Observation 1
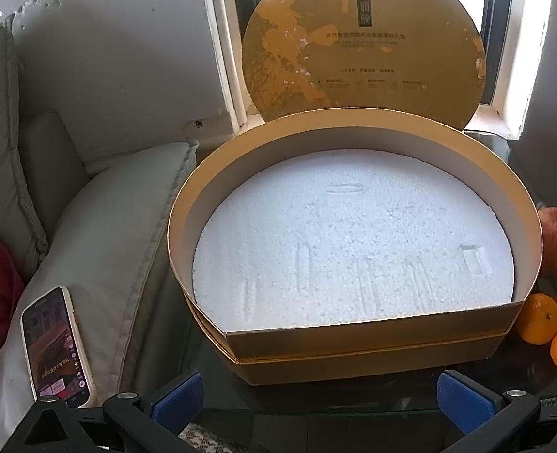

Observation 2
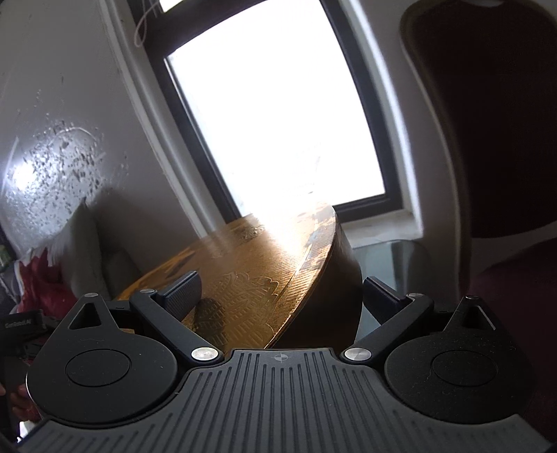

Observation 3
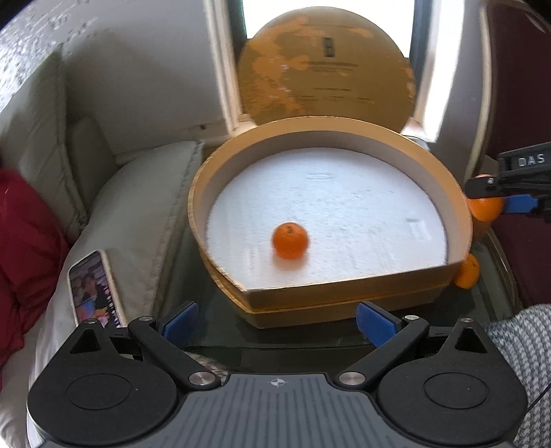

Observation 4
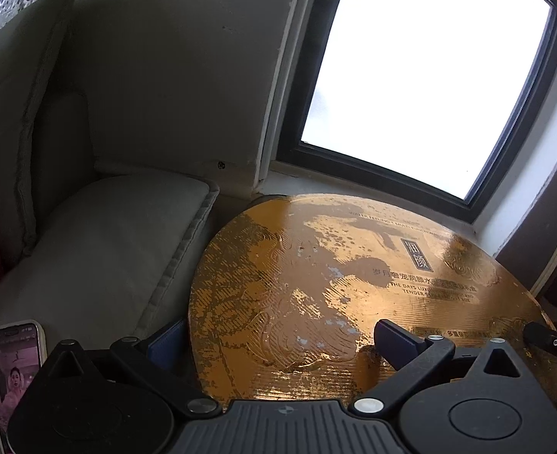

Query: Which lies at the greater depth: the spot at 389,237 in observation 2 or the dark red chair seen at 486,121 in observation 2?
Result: The spot at 389,237 in observation 2
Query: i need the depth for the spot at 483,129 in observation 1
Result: 58.1 cm
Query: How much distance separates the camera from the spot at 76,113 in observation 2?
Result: 53.1 cm
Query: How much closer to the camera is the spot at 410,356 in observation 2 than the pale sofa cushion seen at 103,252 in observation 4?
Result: 20.9 cm
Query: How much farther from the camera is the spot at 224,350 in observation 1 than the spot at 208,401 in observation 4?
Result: 20.9 cm
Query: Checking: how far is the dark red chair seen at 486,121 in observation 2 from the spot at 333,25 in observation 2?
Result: 34.7 cm
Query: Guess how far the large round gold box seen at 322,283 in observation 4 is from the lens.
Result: 17.1 cm
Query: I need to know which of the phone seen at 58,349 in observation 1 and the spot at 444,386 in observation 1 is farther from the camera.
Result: The phone seen at 58,349 in observation 1
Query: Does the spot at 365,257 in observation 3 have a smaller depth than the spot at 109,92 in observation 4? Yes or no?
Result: Yes
